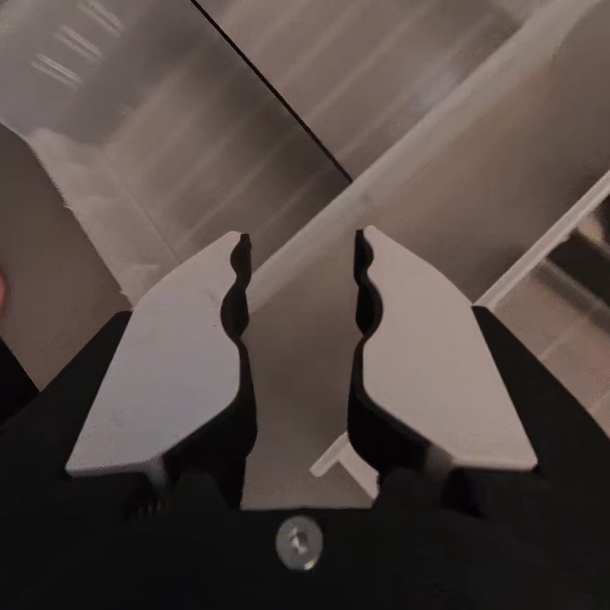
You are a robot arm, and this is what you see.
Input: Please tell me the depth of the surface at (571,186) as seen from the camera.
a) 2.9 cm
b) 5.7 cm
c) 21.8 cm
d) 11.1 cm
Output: c)
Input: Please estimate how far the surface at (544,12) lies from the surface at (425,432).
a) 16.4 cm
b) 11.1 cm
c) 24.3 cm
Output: a)
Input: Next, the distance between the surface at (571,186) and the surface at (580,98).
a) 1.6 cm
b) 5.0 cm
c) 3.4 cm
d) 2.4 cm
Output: b)
